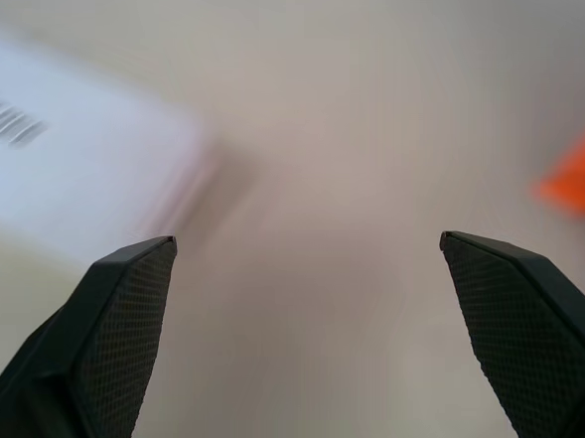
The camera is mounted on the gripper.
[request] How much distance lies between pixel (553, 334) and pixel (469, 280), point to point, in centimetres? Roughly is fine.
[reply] Close to 3 cm.
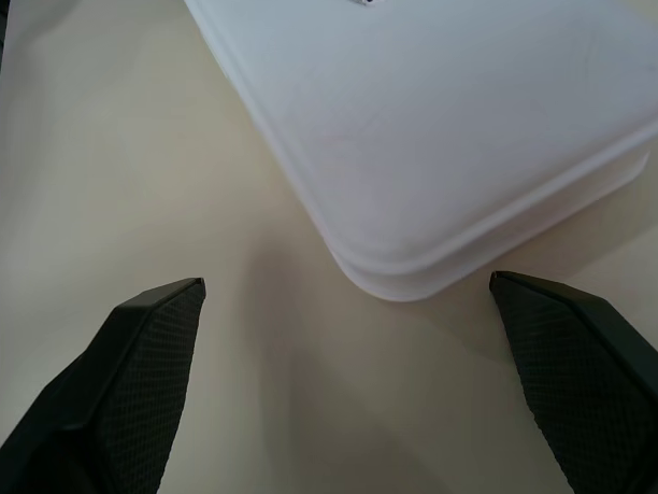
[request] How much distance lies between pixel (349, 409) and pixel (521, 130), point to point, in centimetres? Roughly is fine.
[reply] Close to 7 cm.
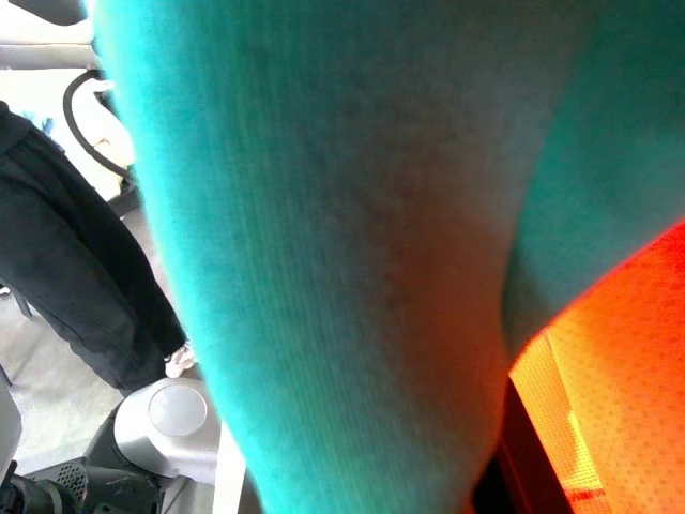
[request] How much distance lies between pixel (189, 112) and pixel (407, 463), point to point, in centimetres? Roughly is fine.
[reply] Close to 5 cm.
